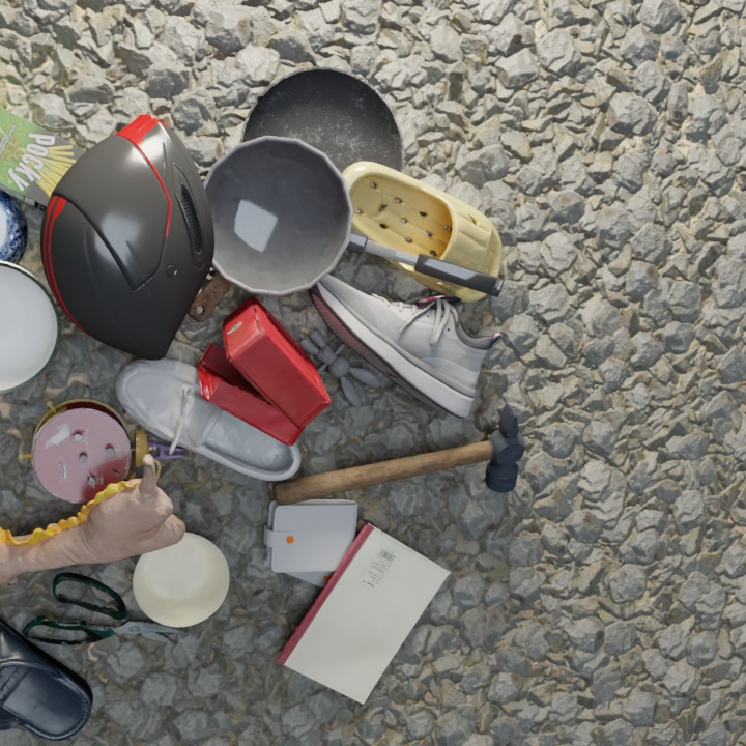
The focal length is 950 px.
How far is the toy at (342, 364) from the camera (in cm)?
118.0
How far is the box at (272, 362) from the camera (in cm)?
109.3
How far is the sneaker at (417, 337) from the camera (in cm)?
116.0
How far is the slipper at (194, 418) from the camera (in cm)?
114.3
